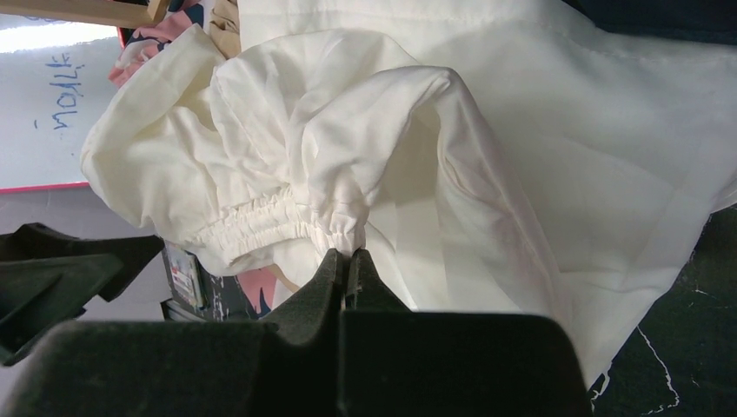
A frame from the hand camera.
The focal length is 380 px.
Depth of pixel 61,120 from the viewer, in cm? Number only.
57.8
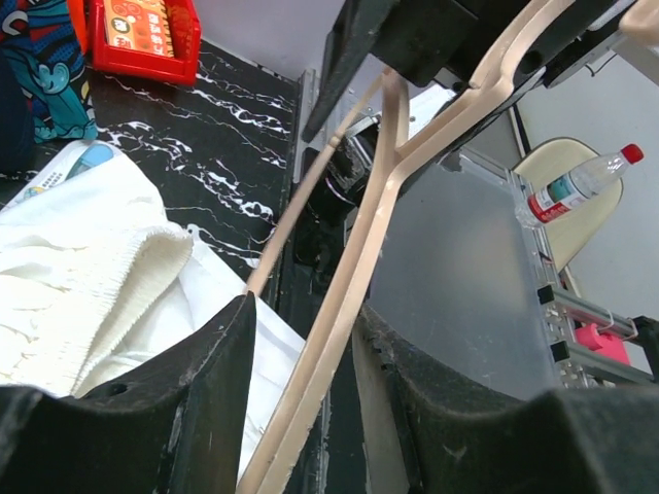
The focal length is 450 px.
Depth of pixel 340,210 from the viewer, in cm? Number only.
57.3
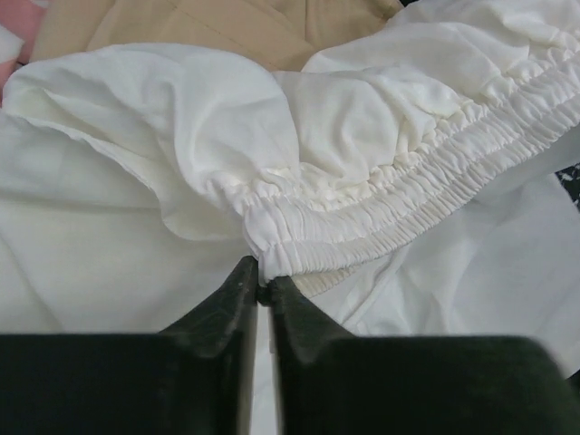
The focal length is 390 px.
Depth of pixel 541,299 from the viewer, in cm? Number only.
36.8
